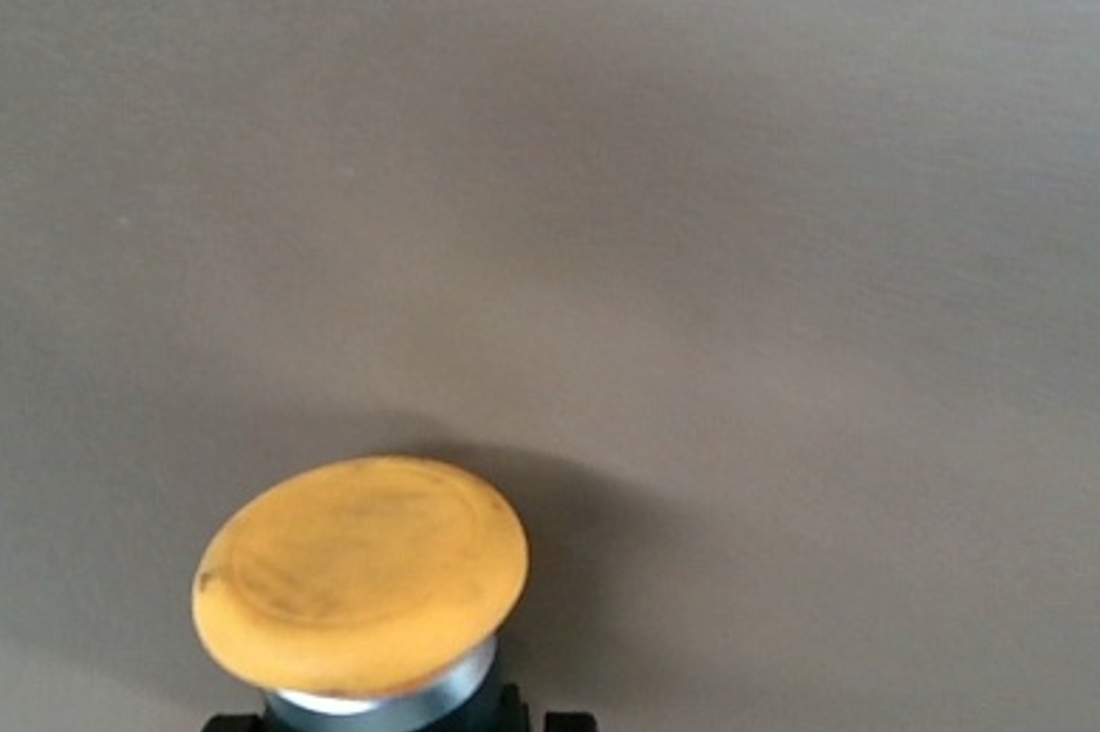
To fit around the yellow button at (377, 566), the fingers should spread thirty-six millimetres.
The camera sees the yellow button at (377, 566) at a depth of one hundred twenty-one millimetres.
